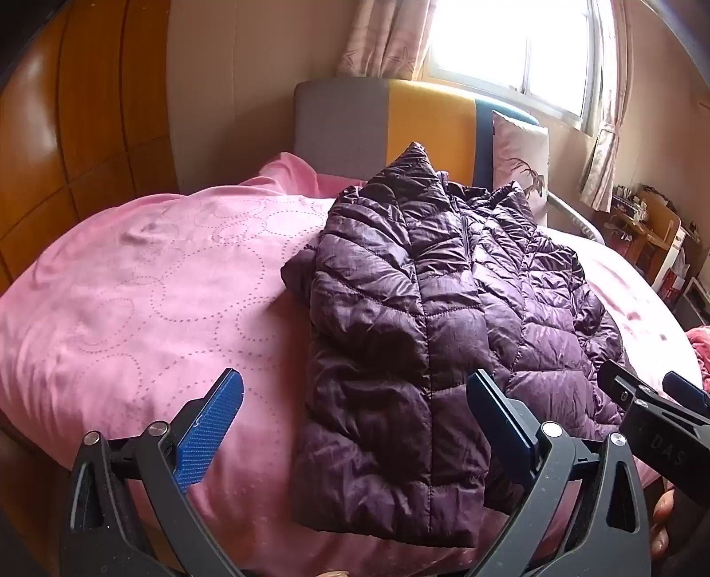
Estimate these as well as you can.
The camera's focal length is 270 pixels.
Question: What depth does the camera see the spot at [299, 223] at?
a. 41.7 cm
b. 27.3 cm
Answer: a

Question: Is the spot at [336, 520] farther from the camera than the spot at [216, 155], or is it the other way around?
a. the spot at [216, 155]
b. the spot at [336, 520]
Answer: a

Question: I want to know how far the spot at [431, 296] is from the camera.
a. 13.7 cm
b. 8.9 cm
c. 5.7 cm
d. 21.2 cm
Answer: d

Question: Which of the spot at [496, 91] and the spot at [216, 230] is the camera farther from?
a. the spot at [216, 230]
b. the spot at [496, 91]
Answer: b

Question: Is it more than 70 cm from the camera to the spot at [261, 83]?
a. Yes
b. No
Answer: a

